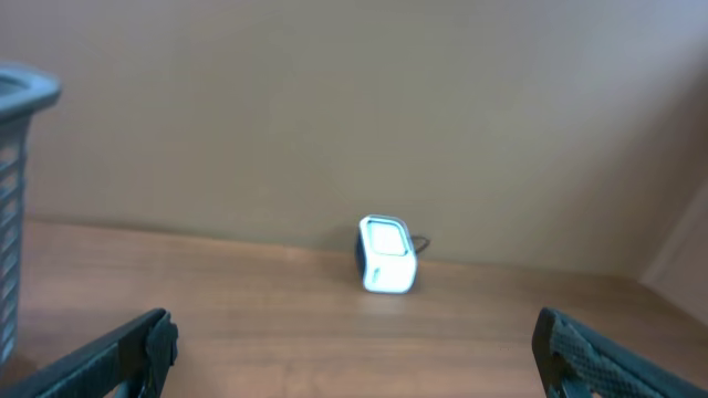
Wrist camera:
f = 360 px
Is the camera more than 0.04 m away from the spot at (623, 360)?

yes

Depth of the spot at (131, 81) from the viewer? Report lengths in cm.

Somewhere near 54.1 cm.

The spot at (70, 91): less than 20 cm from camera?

no

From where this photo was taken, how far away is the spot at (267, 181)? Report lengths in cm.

The camera is 65.1 cm from the spot at (267, 181).

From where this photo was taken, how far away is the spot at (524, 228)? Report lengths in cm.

It's 80.8 cm away.

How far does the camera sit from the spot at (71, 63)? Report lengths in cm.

Close to 51.6 cm.

